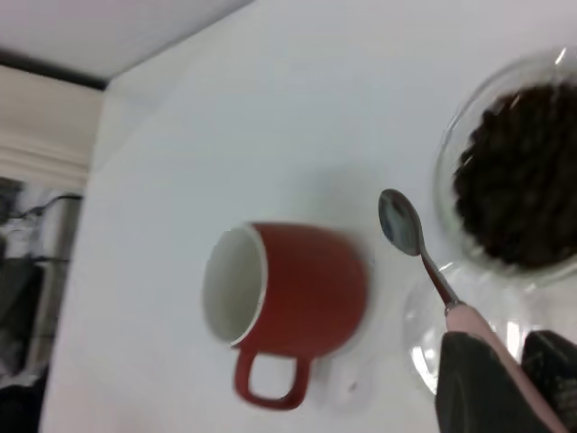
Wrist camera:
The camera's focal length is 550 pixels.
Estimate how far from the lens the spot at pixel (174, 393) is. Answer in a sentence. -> I'd estimate 57.0 cm.
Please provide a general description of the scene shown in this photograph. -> A white tabletop holds a red mug with a white interior lying on its side, along with a clear bowl filled with dark brown contents. A small spoon with a pink handle extends over the table near dark gripper fingers at the lower right. The area beyond the table on the left is blurred and cluttered.
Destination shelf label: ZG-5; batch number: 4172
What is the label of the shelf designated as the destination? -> The destination shelf label is ZG-5.
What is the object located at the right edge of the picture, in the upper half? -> It is a clear, round bowl filled with dark brown contents.
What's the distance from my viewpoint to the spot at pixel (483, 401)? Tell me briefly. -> 9.4 cm from the camera.
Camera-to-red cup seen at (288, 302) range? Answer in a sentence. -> I'd say 33.2 cm.
